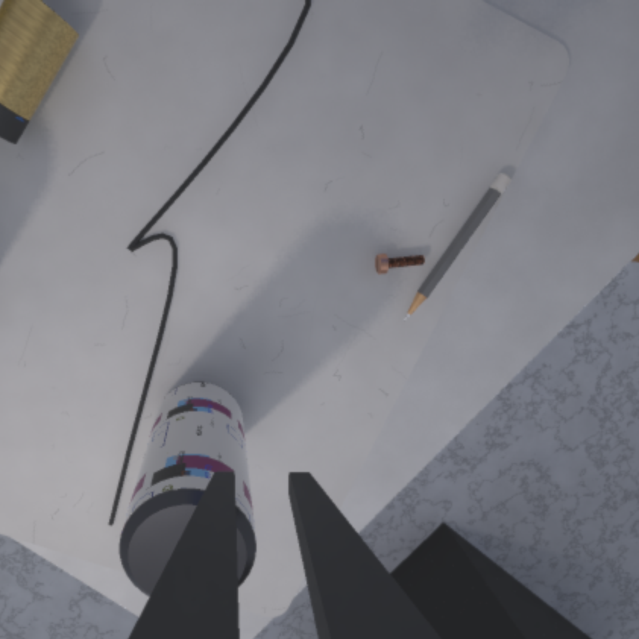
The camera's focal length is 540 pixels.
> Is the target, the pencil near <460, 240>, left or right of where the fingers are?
right
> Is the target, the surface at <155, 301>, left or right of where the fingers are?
left
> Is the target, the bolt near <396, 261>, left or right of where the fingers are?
right
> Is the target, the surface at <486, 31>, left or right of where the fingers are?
right
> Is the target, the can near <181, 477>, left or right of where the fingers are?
left
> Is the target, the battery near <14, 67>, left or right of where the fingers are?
left
